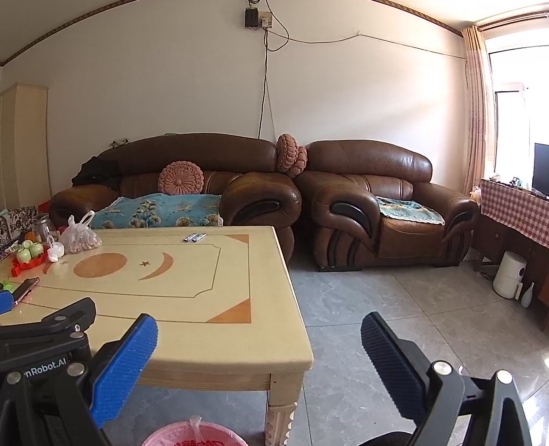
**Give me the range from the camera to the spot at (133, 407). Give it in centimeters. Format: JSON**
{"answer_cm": 63.3}

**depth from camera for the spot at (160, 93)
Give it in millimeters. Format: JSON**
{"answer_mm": 2038}

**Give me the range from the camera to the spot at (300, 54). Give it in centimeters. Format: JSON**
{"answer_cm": 204.2}

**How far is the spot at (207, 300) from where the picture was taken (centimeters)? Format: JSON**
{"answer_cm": 59.8}

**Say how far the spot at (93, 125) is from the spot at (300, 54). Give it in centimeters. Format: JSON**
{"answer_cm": 217.4}

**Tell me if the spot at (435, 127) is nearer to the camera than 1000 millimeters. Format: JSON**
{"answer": false}

